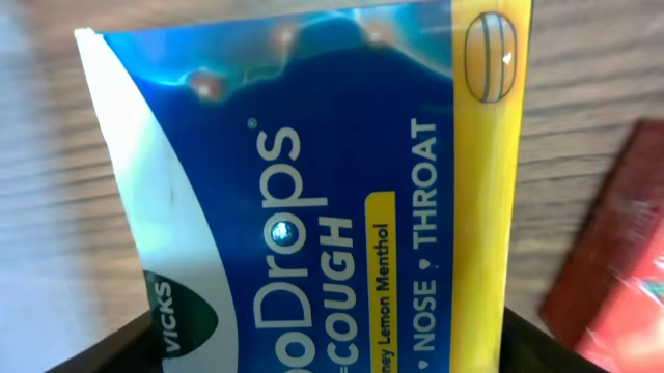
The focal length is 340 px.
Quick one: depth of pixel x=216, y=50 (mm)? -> 56 mm
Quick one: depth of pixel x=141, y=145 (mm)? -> 61 mm
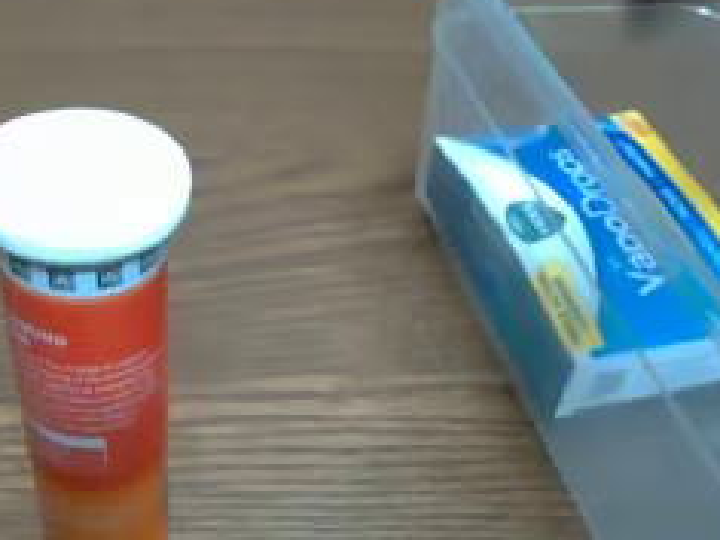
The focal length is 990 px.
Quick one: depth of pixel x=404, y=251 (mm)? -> 363 mm
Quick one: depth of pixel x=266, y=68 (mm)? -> 450 mm
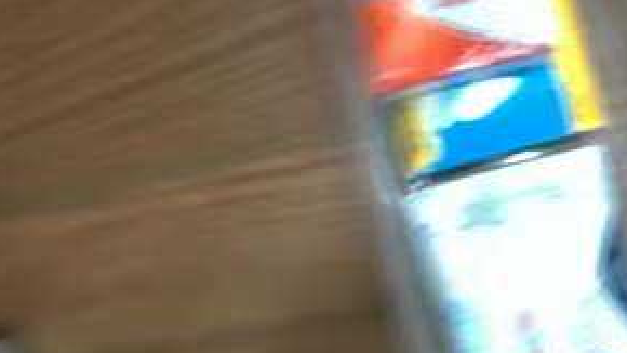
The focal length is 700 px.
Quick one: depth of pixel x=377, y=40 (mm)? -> 274 mm
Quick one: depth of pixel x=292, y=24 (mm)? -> 349 mm
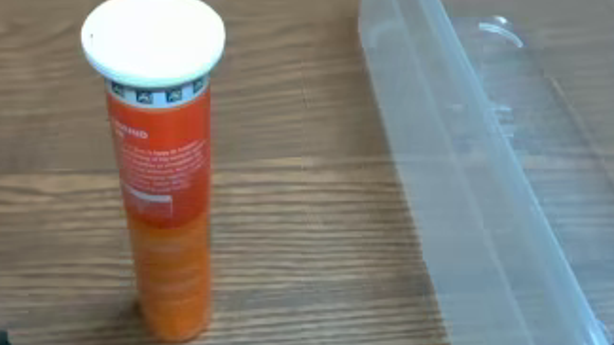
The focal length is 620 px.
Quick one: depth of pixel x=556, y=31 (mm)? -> 386 mm
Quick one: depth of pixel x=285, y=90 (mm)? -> 346 mm
